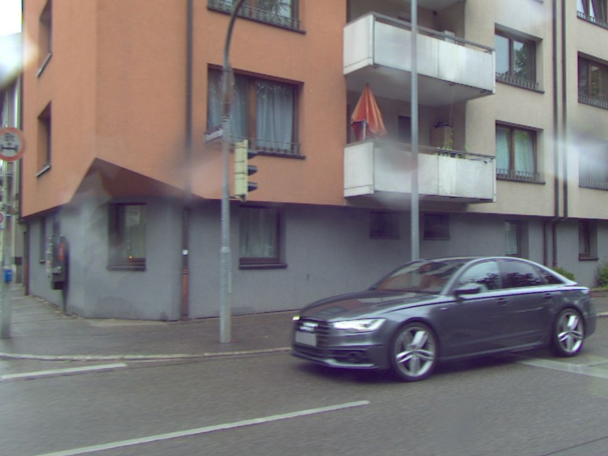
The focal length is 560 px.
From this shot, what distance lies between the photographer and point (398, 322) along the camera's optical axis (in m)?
6.43

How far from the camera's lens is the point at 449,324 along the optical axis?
690 centimetres

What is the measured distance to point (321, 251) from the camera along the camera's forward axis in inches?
523

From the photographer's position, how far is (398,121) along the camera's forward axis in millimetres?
17790

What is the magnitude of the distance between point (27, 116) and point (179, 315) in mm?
9716

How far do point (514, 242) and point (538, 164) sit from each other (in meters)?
2.49

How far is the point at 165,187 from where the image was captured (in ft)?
36.4

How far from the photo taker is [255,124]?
12359 millimetres

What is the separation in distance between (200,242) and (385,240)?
509 cm

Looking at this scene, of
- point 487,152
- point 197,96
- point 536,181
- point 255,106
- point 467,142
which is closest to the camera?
point 197,96

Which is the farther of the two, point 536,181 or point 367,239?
point 536,181

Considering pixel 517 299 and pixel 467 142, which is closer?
pixel 517 299

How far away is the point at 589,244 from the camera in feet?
65.5

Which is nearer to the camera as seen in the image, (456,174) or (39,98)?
(456,174)

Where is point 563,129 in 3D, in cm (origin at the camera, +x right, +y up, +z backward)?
(850, 312, -1827)

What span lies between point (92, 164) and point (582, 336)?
872 cm

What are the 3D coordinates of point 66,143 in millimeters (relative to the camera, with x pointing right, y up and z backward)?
(-5046, 1731, -11806)

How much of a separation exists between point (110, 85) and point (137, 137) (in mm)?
996

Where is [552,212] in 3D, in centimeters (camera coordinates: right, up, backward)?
(793, 46, -1780)

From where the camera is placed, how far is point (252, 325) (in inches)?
406

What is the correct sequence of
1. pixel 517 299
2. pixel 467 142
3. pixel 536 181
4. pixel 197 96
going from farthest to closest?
pixel 536 181 > pixel 467 142 > pixel 197 96 > pixel 517 299

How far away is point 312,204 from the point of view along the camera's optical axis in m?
13.1

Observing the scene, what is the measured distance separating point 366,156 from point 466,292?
18.8 feet
